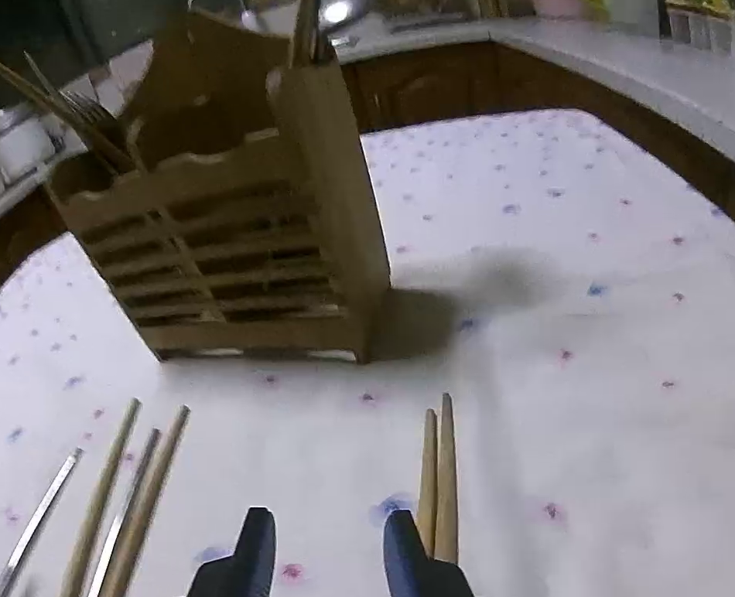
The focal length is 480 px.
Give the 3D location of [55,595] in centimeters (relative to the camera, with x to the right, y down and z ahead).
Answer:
(-13.8, 12.5, 14.6)

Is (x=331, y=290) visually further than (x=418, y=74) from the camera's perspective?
No

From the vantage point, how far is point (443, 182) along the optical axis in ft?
1.238

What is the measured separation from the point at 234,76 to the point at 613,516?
24.8cm

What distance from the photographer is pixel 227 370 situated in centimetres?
24.5

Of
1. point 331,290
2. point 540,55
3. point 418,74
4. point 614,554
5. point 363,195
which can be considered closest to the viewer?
point 614,554

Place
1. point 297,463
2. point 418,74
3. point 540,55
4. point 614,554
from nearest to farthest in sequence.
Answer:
1. point 614,554
2. point 297,463
3. point 540,55
4. point 418,74

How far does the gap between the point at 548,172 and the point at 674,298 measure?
176 millimetres

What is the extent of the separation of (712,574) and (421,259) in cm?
22.6

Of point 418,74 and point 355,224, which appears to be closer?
point 355,224

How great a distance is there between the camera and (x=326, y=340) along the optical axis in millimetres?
227

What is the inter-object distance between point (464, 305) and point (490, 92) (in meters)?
1.082

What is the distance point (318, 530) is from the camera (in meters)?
0.157

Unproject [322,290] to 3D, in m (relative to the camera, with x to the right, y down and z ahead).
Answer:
(-0.020, -0.004, 0.208)

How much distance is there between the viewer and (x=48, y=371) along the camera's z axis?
0.985 ft

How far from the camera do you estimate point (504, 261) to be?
267mm

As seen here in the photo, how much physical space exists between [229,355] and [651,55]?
723 millimetres

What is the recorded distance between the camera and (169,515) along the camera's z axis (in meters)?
0.175

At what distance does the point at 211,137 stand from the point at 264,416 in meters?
0.138

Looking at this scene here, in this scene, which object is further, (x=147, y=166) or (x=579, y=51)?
(x=579, y=51)

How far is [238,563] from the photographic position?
85 mm

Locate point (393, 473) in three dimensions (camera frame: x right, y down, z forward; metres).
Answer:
(0.010, 0.065, 0.170)

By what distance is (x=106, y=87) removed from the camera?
1.583 meters
